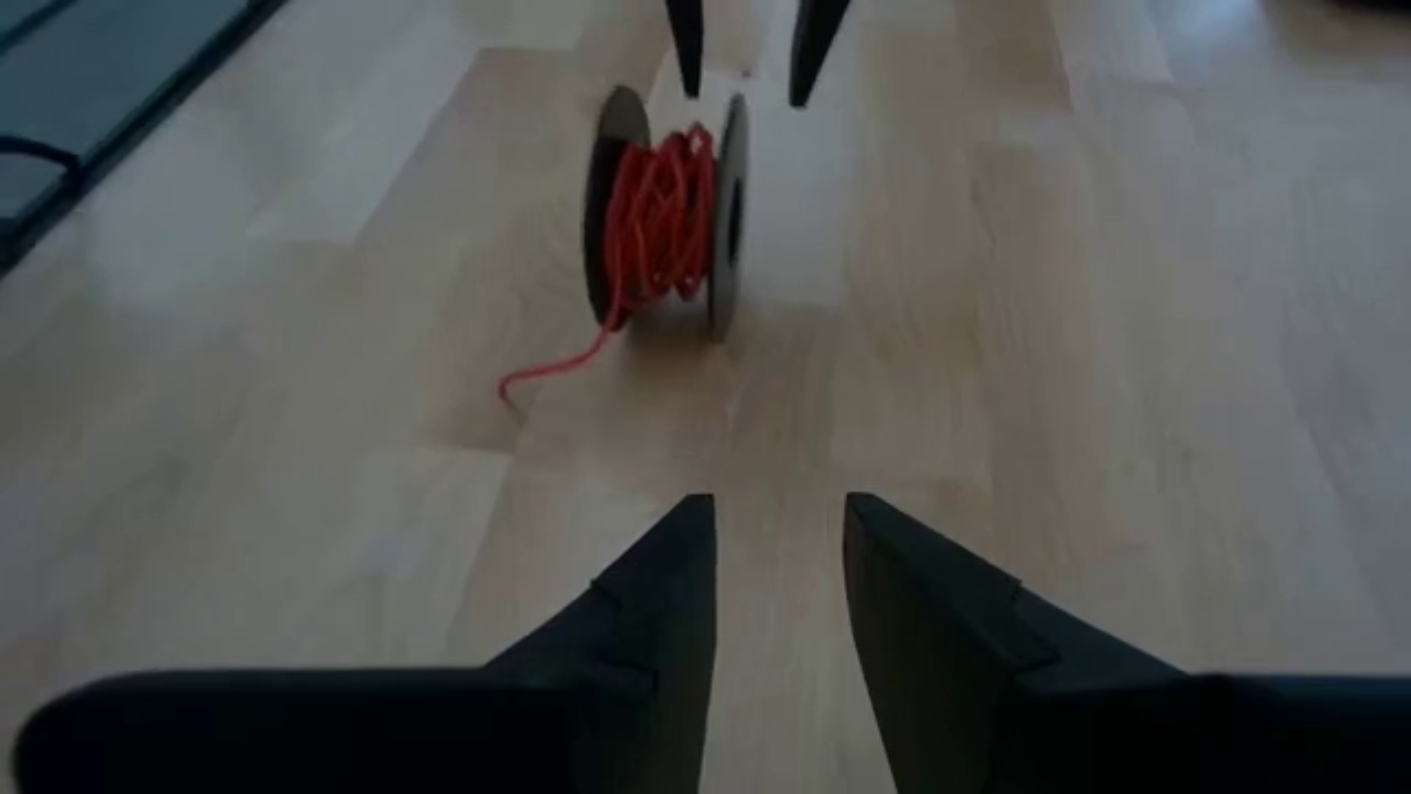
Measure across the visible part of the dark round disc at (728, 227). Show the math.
True span ≈ 6.8 cm
Edges: (720, 338), (738, 96)
Span in the image = √((738 − 720)² + (338 − 96)²) = 243 px
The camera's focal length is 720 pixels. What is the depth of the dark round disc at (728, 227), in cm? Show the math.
Depth = focal length × true span ÷ span in the image = 720 × 6.8 ÷ 243 = 20.1 cm
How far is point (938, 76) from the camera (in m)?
0.301
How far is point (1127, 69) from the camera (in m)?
0.300
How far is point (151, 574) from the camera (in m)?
0.182
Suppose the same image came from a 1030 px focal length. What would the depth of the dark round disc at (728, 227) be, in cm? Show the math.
Depth = focal length × true span ÷ span in the image = 1030 × 6.8 ÷ 243 = 28.8 cm
